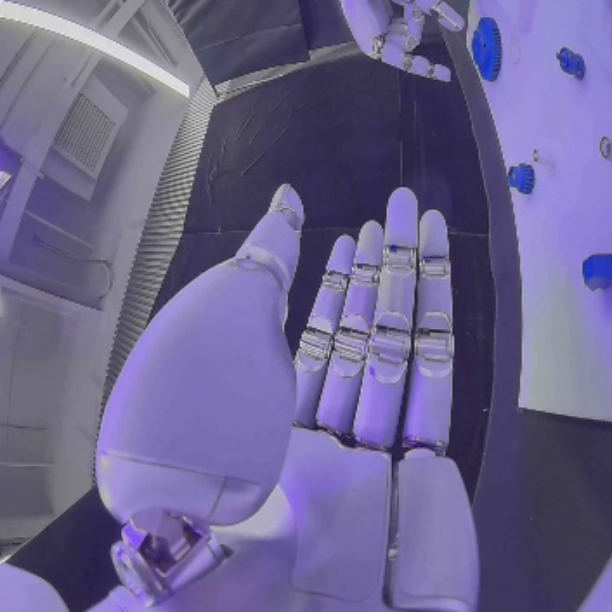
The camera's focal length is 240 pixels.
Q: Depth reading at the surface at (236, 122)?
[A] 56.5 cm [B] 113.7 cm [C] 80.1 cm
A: B
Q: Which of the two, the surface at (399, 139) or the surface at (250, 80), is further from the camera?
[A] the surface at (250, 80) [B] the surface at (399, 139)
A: A
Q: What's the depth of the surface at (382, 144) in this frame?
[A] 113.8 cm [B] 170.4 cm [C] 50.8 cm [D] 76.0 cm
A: D
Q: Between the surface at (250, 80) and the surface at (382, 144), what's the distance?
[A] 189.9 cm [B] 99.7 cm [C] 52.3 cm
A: B
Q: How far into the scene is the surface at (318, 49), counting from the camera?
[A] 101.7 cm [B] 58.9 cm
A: A
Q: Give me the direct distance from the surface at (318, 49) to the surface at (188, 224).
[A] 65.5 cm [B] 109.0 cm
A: B
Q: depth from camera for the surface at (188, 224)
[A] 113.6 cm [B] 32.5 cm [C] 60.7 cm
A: A
